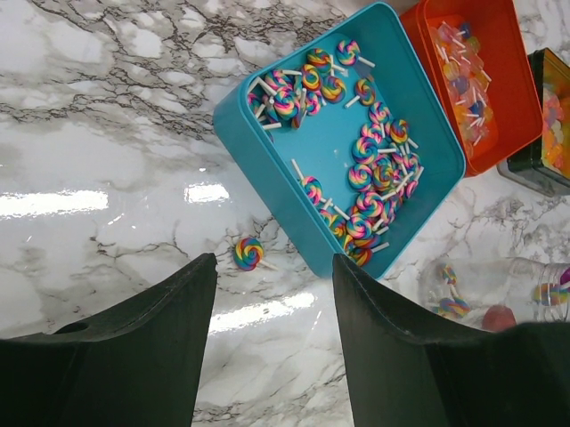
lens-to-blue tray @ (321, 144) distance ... 32.6 centimeters
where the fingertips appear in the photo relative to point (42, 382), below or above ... Above
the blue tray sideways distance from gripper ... Right 3.9 centimeters
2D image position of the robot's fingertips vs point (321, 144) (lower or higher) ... Lower
